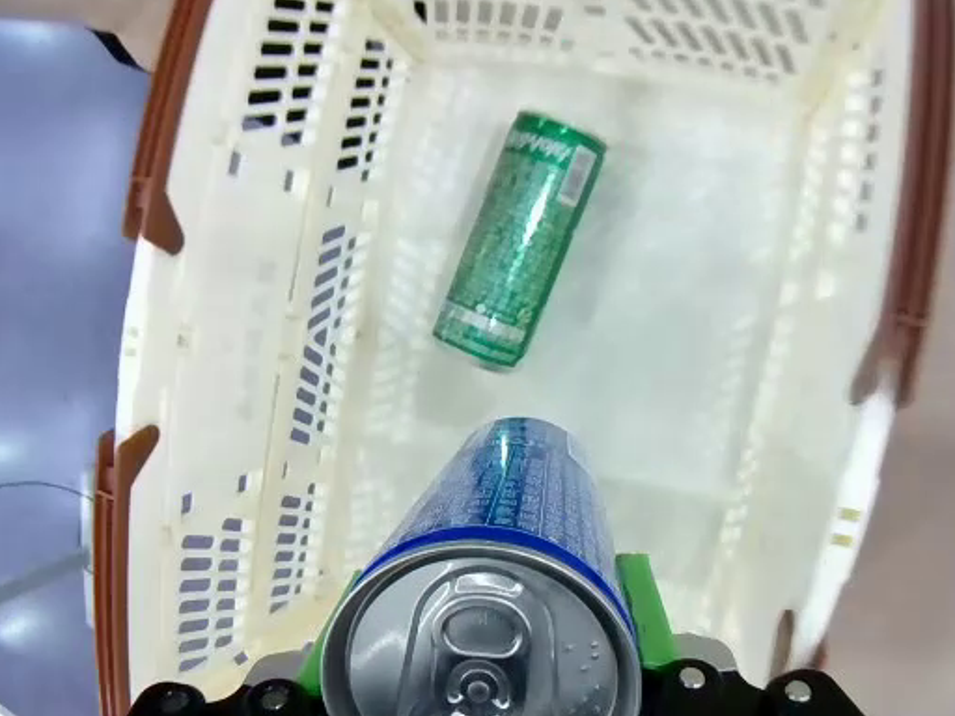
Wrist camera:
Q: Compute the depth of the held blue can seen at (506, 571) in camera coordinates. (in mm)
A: The estimated depth of the held blue can seen at (506, 571) from the camera is 108 mm.
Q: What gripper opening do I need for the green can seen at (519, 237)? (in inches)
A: Measured across, the green can seen at (519, 237) comes to 1.9 in.
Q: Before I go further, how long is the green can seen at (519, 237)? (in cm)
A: In the real world, the longest dimension of the green can seen at (519, 237) is about 12.8 cm.
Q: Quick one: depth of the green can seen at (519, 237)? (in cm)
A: The camera sees the green can seen at (519, 237) at a depth of 32.8 cm.
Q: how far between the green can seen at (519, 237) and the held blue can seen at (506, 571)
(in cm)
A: The Euclidean distance from the green can seen at (519, 237) to the held blue can seen at (506, 571) measures 24.7 cm.
